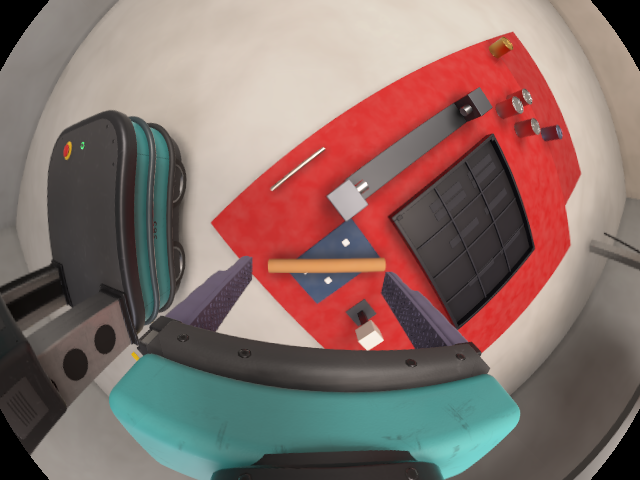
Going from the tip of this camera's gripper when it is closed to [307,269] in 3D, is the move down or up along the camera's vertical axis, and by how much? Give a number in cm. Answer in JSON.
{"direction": "down", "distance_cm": 3.9}

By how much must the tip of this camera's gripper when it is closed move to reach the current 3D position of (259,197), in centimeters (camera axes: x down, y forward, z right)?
(-14.5, 33.9, -15.6)

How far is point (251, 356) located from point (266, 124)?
0.58 metres

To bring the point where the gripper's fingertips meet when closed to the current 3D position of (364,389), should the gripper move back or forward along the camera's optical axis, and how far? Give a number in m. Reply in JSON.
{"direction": "back", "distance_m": 0.151}

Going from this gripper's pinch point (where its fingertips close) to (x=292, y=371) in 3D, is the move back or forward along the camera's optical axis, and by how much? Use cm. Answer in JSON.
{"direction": "back", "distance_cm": 14.7}

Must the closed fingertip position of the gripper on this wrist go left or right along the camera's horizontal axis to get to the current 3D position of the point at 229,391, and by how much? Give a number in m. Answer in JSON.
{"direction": "left", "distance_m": 0.023}

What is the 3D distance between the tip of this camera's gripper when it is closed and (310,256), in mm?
366

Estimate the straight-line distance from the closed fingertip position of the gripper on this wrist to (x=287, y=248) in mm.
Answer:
378

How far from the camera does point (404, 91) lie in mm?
485

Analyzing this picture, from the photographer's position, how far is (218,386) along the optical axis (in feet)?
0.15

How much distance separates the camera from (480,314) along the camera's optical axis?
0.64m

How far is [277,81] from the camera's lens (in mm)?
486

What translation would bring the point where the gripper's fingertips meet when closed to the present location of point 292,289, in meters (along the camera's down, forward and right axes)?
(0.104, 0.393, -0.076)

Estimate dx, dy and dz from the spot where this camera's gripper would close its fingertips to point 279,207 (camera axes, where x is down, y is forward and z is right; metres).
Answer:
(-0.119, 0.346, -0.103)

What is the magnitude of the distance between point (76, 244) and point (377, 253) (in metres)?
0.82

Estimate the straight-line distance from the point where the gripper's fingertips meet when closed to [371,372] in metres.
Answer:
0.15

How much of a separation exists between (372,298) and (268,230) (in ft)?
1.16

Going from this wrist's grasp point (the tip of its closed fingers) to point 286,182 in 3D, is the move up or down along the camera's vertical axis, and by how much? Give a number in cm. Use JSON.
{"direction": "up", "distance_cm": 18.1}

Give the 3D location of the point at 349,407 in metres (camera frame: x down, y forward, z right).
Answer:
(0.045, 0.046, 0.008)

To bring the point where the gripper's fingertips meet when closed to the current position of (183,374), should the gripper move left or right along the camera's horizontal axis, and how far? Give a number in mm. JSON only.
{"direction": "left", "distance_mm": 38}
